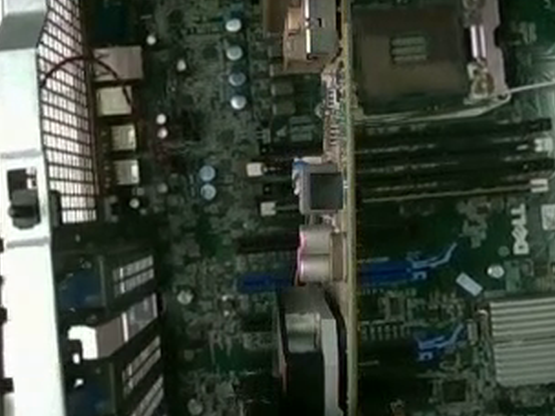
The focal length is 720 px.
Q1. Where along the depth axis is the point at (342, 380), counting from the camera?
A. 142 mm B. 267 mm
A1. A.

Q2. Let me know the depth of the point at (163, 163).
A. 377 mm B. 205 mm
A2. A.

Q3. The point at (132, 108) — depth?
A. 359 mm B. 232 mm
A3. A.

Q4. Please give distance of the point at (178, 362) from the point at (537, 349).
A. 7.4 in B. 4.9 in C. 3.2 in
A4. A.

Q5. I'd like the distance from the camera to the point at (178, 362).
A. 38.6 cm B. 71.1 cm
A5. A.

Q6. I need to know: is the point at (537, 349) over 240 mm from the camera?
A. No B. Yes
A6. B.

